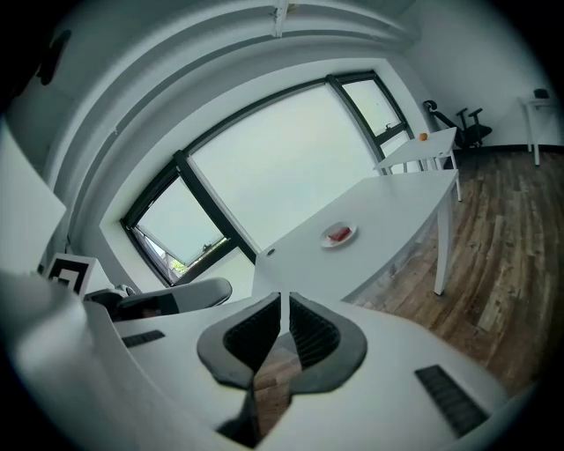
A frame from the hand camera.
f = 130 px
### Work out which of the point at column 308, row 181 and the point at column 372, row 269 is closer to the camera.
The point at column 372, row 269.

### what is distance between the point at column 308, row 181 and the point at column 372, row 269
A rough figure will do.
983 millimeters.

### What is the distance between the camera and the point at column 283, row 184? A rough figure will do.
1076 millimeters.

### Can you tell how far the point at column 389, row 211 is from the camera? A rough figure will do.
356 millimeters.

### Taking depth into account, what's the distance between the point at column 209, row 156 and the point at column 372, row 296? A rough figure will do.
1648 millimeters.

